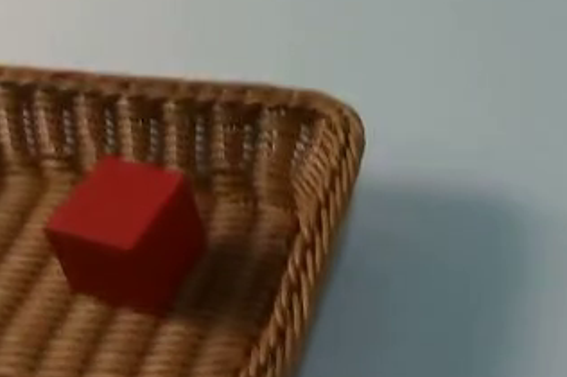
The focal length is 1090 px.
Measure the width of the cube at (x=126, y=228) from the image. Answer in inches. My estimate is 2.9 inches.
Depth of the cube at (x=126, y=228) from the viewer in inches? It's roughly 19.9 inches from the lens.
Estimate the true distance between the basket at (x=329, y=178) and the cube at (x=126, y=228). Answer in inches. It comes to 3.8 inches.
